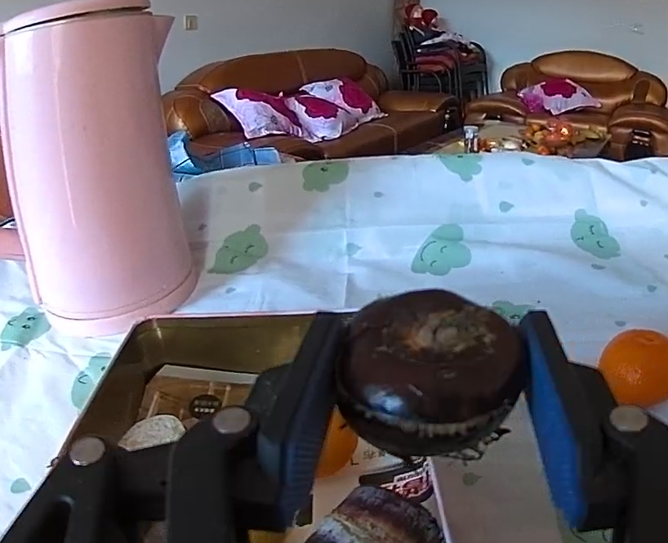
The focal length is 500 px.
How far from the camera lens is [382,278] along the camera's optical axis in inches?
15.36

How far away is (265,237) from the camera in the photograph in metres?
0.44

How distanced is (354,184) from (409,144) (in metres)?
2.61

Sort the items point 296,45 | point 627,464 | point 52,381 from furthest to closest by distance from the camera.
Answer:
point 296,45
point 52,381
point 627,464

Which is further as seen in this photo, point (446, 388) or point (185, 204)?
point (185, 204)

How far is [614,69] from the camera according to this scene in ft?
10.22

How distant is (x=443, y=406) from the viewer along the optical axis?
0.302ft

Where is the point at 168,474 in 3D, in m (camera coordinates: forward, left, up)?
(0.073, 0.027, -0.033)

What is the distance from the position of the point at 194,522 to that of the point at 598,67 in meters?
4.01

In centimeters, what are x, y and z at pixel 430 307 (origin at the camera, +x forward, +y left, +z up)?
(10.8, -2.1, -0.8)

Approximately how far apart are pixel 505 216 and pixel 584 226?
0.252 ft

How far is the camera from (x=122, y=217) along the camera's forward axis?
1.082 feet

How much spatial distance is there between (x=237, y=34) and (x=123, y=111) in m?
3.00

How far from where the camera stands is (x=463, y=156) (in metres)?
0.46

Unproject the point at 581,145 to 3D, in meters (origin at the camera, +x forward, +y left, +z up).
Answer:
(2.030, -1.127, 0.565)

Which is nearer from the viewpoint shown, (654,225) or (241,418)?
(241,418)

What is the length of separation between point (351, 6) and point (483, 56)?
1.24 metres

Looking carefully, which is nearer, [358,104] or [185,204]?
[185,204]

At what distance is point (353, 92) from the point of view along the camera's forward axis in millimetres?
3082

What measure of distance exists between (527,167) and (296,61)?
295.1cm

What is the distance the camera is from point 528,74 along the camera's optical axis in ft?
11.44

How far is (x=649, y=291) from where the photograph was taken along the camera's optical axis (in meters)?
0.32

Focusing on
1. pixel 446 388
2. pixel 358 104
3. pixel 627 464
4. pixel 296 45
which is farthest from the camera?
pixel 296 45
